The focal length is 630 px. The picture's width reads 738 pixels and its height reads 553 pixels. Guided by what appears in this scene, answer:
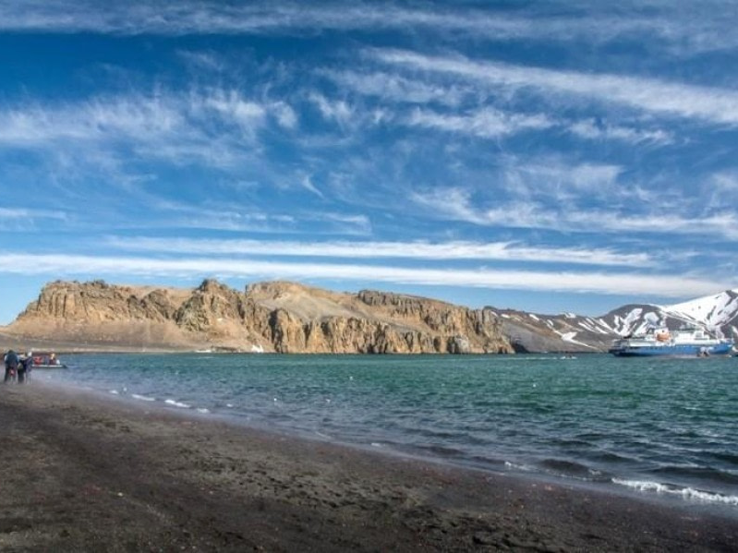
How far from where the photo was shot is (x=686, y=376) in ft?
260

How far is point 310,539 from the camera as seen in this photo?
31.6 ft

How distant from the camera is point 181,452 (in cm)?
1725

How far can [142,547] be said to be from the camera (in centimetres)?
862

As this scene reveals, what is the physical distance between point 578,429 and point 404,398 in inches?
683

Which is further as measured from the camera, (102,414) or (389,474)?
(102,414)

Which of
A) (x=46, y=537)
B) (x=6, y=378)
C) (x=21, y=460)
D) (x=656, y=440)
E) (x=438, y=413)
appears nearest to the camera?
(x=46, y=537)

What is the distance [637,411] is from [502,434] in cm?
1252

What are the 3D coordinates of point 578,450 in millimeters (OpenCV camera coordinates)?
(6799, 5641, 20720)

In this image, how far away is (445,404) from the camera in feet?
120

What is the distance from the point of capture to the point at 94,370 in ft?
248

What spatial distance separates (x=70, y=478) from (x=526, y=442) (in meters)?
15.1

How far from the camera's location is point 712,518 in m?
12.3

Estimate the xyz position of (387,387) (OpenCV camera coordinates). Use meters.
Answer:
(1.55, 9.38, 53.63)

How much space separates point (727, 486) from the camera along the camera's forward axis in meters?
15.9

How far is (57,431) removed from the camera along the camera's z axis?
20.0 m

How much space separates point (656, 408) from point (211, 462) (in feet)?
90.2

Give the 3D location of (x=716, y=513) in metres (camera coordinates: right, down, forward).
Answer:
(6.88, 4.71, 12.71)

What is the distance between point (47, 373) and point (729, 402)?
6251 cm

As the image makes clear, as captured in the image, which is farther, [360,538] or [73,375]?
[73,375]

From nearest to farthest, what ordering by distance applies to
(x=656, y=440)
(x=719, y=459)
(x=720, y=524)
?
(x=720, y=524), (x=719, y=459), (x=656, y=440)

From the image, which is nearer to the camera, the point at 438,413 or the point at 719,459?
the point at 719,459

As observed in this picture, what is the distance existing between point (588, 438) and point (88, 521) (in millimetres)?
18264
